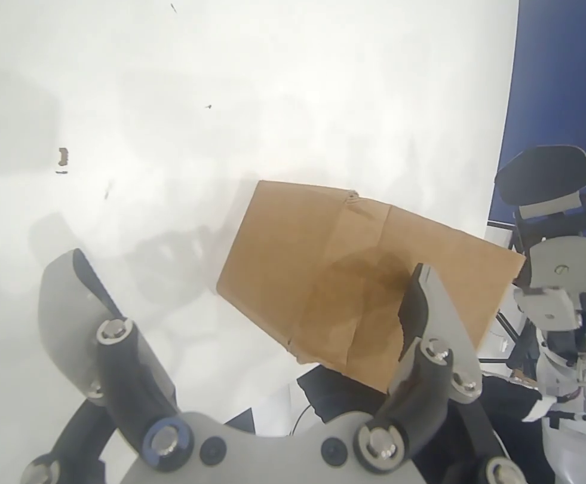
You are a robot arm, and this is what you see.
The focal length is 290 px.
- point-to-point distance the spot at (25, 423)–the carton near (365, 279): 7.6 inches.
- the spot at (497, 35) / the spot at (36, 80) distance: 18.2 inches.
- the spot at (497, 35) distance to camera: 13.5 inches.
- the spot at (147, 244) camera distance: 6.0 inches.
